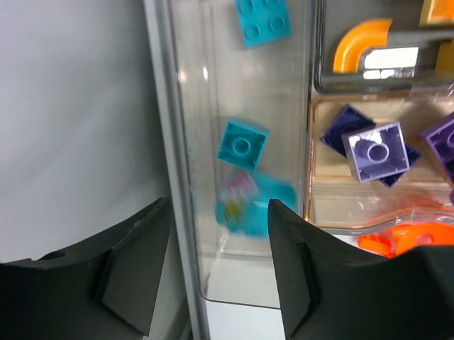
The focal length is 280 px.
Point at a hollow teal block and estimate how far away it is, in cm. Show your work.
Pixel: (265, 24)
Edges: (240, 24), (288, 14)
Size in the image = √((288 - 240)² + (24 - 14)²) = 49 px
Physical size ≈ 3.2 cm
Depth = focal length × physical size / size in the image = 280 × 3.2 / 49 = 18.3 cm
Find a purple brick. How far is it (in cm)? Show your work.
Pixel: (376, 150)
Edges: (370, 127), (382, 177)
Size in the image = √((382 - 370)² + (177 - 127)²) = 51 px
Physical size ≈ 3.4 cm
Depth = focal length × physical size / size in the image = 280 × 3.4 / 51 = 18.7 cm
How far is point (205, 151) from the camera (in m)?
0.240
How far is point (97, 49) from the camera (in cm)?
25.2
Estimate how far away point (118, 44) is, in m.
0.278
